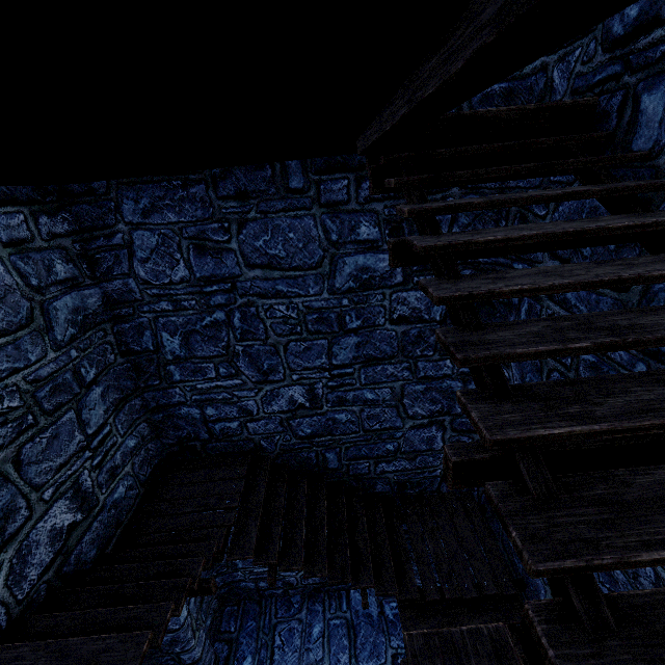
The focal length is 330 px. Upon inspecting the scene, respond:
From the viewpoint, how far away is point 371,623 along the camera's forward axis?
24.7ft

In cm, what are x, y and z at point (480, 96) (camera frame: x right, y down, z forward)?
(186, -297, 418)

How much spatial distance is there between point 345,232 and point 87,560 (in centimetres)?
550

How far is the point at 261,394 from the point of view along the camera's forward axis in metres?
5.83

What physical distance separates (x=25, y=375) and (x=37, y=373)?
0.51 feet

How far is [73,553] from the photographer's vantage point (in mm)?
4047

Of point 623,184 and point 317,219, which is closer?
point 623,184

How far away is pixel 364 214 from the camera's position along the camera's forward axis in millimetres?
4691

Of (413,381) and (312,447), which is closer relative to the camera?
(413,381)

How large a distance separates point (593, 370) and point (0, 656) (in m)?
5.98

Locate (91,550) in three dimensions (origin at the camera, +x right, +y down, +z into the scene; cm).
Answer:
(-314, 284, 434)

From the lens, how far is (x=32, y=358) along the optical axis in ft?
12.4

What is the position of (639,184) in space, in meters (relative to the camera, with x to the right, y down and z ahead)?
(2.03, -0.98, 2.19)

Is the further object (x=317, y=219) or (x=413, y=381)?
(x=413, y=381)

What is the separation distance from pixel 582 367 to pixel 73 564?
248 inches

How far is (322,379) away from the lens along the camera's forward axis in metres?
5.75

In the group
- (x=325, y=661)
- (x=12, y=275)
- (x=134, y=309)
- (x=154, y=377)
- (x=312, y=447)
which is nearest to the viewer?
(x=12, y=275)

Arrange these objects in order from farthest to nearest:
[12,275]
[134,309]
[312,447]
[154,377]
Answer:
[312,447] → [154,377] → [134,309] → [12,275]

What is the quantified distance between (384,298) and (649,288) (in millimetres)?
3066

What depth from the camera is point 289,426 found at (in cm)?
613

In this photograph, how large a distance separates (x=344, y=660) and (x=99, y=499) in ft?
20.5

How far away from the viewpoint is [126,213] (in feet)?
15.0

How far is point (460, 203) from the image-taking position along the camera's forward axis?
2.20 meters
